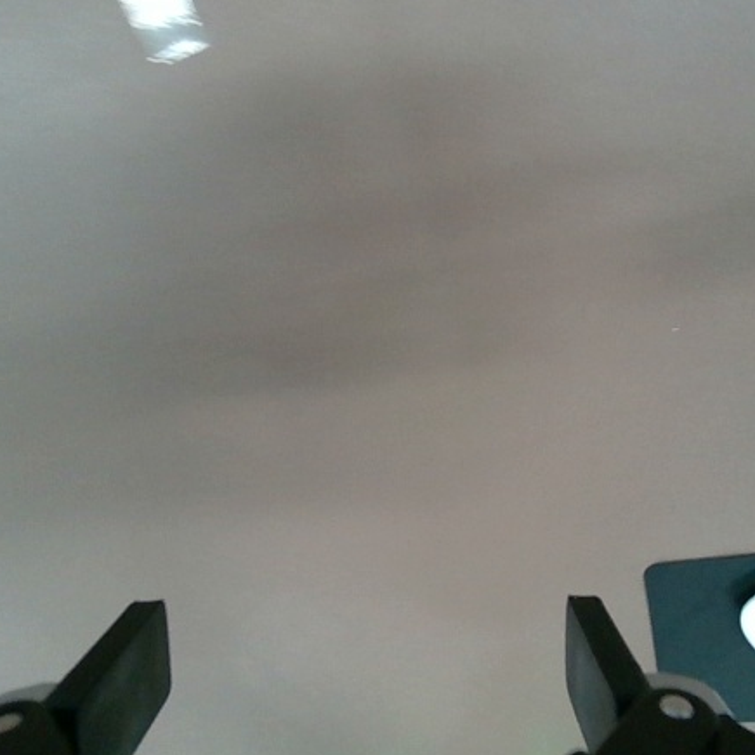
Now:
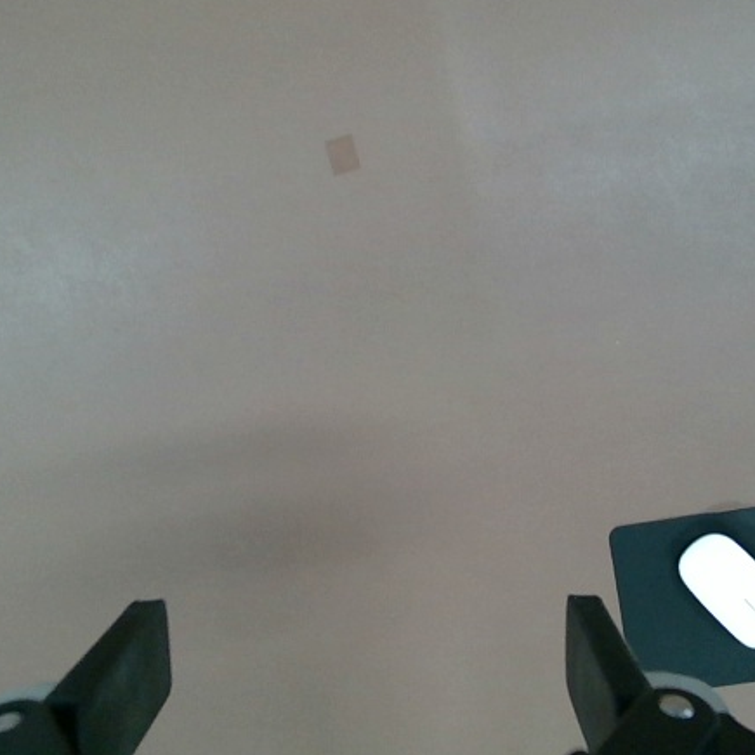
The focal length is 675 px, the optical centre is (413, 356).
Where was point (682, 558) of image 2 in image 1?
[747, 604]
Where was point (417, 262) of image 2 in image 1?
[328, 213]
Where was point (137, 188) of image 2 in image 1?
out of view
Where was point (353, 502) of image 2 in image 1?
[288, 533]
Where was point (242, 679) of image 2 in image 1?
[197, 691]
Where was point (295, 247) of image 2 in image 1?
[125, 197]
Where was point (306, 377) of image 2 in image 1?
[190, 387]
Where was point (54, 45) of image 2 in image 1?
out of view
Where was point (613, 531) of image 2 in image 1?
[652, 567]
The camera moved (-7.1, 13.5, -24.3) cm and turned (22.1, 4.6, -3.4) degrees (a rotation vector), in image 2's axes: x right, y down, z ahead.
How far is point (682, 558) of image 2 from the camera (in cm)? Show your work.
Same point in image 1: (747, 604)
Lens distortion: small
With the camera's turn undone = (747, 604) rotated by (-22.1, -4.6, 3.4) degrees = (733, 974)
Disparity in y = 974 − 558 = 416 px
Pixels from centre = 974 − 356 = 618 px
Depth = (focal length × move down − pixels from centre × move ahead) ÷ disparity = (675 × 13.5 − 618 × (-24.3)) ÷ 416 = (9112.5 − (-15017.4)) ÷ 416 = 24129.9 ÷ 416 = 58.0 cm
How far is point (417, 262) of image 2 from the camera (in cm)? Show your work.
Same point in image 1: (328, 213)
Lens distortion: small
With the camera's turn undone = (328, 213) rotated by (-22.1, -4.6, 3.4) degrees = (273, 470)
Disparity in y = 470 − 262 = 208 px
Pixels from centre = 470 − 356 = 114 px
Depth = (focal length × move down − pixels from centre × move ahead) ÷ disparity = (675 × 13.5 − 114 × (-24.3)) ÷ 208 = (9112.5 − (-2770.2)) ÷ 208 = 11882.7 ÷ 208 = 57.1 cm
